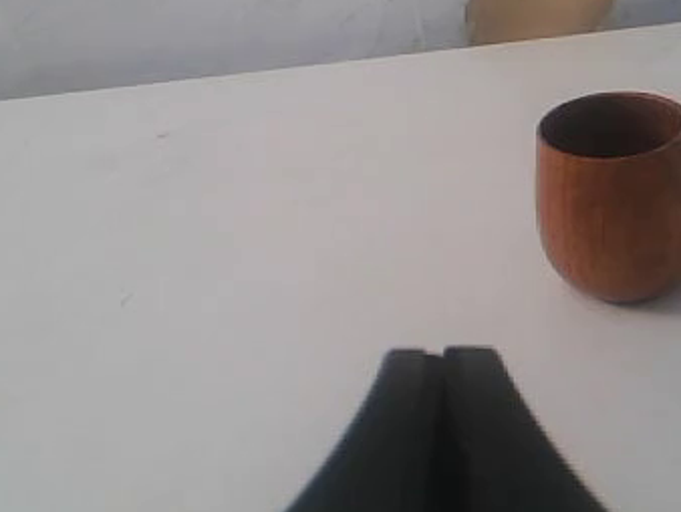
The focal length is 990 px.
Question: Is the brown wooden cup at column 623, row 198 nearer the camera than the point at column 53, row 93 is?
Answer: yes

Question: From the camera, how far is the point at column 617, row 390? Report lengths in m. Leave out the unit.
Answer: 0.393

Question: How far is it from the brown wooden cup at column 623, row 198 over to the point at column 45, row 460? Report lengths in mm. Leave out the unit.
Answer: 256

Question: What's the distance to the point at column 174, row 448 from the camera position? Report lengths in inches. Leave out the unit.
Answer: 16.3

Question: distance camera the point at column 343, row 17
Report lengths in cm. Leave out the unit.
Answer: 74.3

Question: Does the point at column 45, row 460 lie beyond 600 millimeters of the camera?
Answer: no

